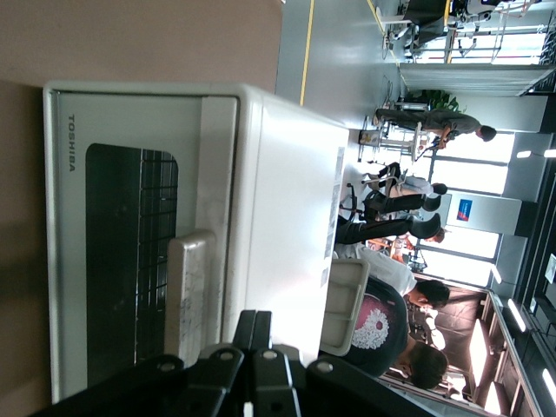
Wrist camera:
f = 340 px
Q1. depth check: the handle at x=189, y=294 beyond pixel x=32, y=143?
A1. No

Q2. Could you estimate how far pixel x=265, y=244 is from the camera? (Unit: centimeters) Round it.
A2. About 22 cm

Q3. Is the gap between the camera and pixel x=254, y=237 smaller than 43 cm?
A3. Yes

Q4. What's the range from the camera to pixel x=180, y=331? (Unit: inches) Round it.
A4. About 7 in

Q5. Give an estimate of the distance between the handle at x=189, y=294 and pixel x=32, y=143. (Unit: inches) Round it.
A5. About 8 in

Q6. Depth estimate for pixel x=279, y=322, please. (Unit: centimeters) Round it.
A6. About 27 cm

